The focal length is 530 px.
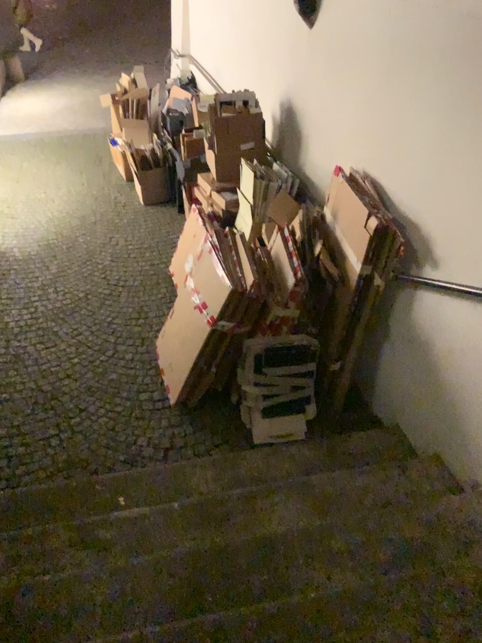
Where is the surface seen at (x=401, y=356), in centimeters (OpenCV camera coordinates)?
(81, 21, 266)

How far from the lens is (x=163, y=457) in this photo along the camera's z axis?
9.22 ft

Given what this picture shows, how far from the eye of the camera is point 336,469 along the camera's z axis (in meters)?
2.53

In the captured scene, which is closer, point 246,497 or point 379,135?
point 246,497

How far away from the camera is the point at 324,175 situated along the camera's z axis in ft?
10.5

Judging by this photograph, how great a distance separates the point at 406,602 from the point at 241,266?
1.74 meters

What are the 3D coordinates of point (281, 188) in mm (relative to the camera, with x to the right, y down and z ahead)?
(249, -763, 3221)

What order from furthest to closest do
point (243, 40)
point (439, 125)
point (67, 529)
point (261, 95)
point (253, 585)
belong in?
point (243, 40) > point (261, 95) > point (67, 529) > point (439, 125) > point (253, 585)

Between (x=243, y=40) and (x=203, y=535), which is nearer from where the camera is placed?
(x=203, y=535)

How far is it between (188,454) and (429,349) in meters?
1.34

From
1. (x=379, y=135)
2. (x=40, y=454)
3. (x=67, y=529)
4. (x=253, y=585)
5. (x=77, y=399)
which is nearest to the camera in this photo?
(x=253, y=585)

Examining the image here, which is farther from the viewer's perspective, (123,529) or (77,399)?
(77,399)

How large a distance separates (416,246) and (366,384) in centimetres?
103

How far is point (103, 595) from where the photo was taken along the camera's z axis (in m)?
1.84

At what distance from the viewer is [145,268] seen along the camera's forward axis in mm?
4379

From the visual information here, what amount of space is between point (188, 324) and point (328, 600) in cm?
179

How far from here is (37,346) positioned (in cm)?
356

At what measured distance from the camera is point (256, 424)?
2906mm

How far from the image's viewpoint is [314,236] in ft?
9.64

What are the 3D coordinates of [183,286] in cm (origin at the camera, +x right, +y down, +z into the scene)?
(-37, -19, 349)

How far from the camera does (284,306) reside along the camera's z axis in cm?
278

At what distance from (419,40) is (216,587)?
2.19 m

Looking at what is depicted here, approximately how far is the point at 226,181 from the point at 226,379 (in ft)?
4.88
